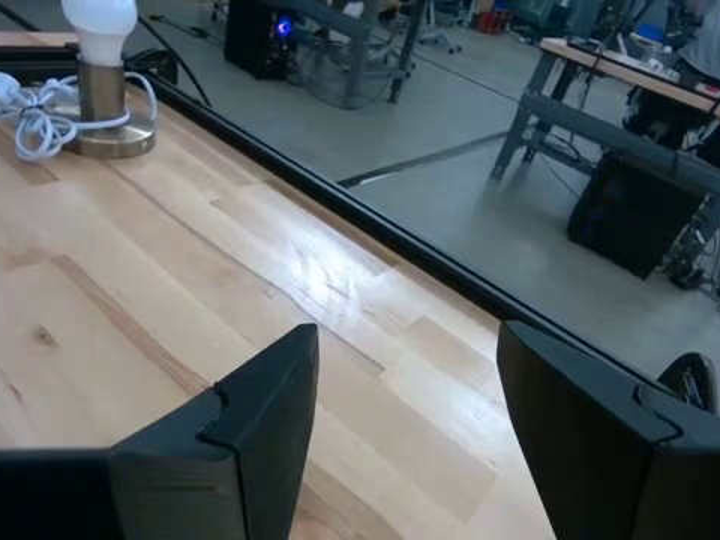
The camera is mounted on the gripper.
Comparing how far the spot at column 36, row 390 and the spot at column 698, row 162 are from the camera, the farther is the spot at column 698, row 162.
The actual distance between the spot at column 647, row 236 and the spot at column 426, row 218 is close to 109 centimetres.
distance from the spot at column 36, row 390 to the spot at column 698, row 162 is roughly 272 centimetres
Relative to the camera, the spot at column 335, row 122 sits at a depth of 308 centimetres.
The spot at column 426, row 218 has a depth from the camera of 239 centimetres.
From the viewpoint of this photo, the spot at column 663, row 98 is 231 centimetres away.
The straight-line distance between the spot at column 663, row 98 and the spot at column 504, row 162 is 89 centimetres.
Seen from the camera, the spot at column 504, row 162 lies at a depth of 294 centimetres.
